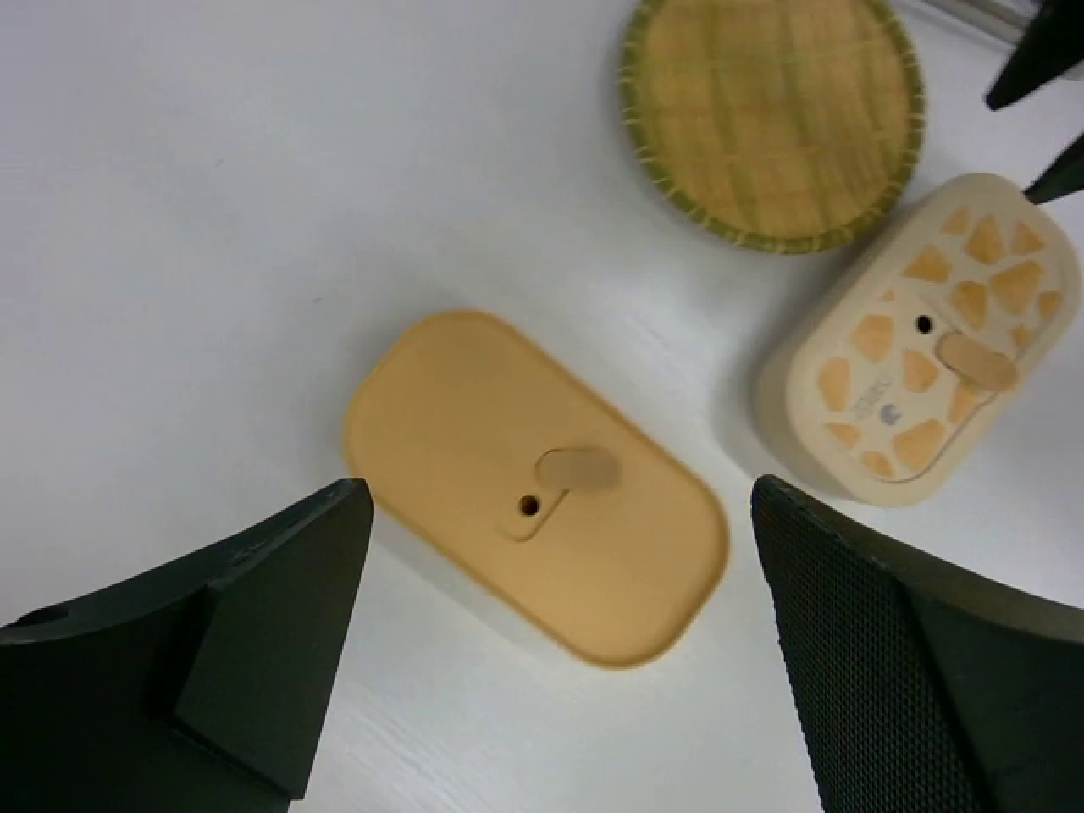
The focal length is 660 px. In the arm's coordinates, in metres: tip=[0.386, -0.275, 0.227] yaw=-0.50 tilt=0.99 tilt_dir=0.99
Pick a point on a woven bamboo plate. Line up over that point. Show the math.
Woven bamboo plate: at (773, 114)
Where the gripper would land: (519, 490)
Error right in the picture ≈ 0.146 m
Error up in the picture ≈ 0.213 m
Picture right, in the arm's axes = (cos(yaw), sin(yaw)) = (cos(-0.50), sin(-0.50)) = (0.878, -0.479)
Picture up, in the arm's axes = (-sin(yaw), cos(yaw)) = (0.479, 0.878)
Move = error right * picture right + error up * picture up = 0.146 * (0.878, -0.479) + 0.213 * (0.479, 0.878) = (0.230, 0.117) m
New position = tip + move = (0.386, -0.275) + (0.230, 0.117) = (0.616, -0.158) m
Distance to move = sqrt(0.230^2 + 0.117^2) = 0.258 m
Lined up before the move (within 0.02 m)? 0.258 >= 0.02, so no
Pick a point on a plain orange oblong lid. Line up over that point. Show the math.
Plain orange oblong lid: at (600, 537)
Where the gripper would land: (519, 490)
Error right in the picture ≈ 0.038 m
Error up in the picture ≈ -0.021 m
Picture right, in the arm's axes = (cos(yaw), sin(yaw)) = (cos(-0.50), sin(-0.50)) = (0.878, -0.479)
Picture up, in the arm's axes = (-sin(yaw), cos(yaw)) = (0.479, 0.878)
Move = error right * picture right + error up * picture up = 0.038 * (0.878, -0.479) + (-0.021) * (0.479, 0.878) = (0.023, -0.037) m
New position = tip + move = (0.386, -0.275) + (0.023, -0.037) = (0.409, -0.312) m
Distance to move = sqrt(0.023^2 + (-0.037)^2) = 0.044 m
Lined up before the move (within 0.02 m)? 0.044 >= 0.02, so no
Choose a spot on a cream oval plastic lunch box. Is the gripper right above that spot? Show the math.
Cream oval plastic lunch box: at (890, 381)
Where the gripper would land: (519, 490)
Error right in the picture ≈ 0.187 m
Error up in the picture ≈ 0.053 m
Picture right, in the arm's axes = (cos(yaw), sin(yaw)) = (cos(-0.50), sin(-0.50)) = (0.878, -0.479)
Picture up, in the arm's axes = (-sin(yaw), cos(yaw)) = (0.479, 0.878)
Move = error right * picture right + error up * picture up = 0.187 * (0.878, -0.479) + 0.053 * (0.479, 0.878) = (0.190, -0.043) m
New position = tip + move = (0.386, -0.275) + (0.190, -0.043) = (0.576, -0.318) m
Distance to move = sqrt(0.190^2 + (-0.043)^2) = 0.195 m
Lined up (within 0.02 m)? 0.195 >= 0.02, so no
